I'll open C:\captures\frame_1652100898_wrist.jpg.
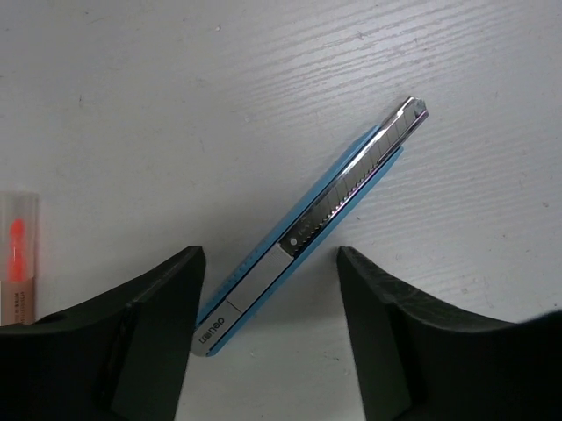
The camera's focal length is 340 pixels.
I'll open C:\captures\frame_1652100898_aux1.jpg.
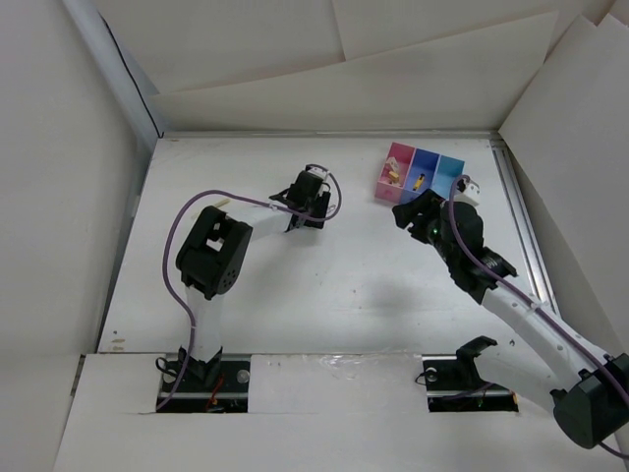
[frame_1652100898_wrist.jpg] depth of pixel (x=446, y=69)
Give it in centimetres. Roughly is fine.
Approximately 14 centimeters.
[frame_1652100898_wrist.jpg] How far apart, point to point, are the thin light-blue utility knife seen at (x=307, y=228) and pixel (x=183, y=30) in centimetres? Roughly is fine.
Approximately 9 centimeters.
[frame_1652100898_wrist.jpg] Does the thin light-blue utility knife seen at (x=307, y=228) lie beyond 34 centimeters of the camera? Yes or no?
No.
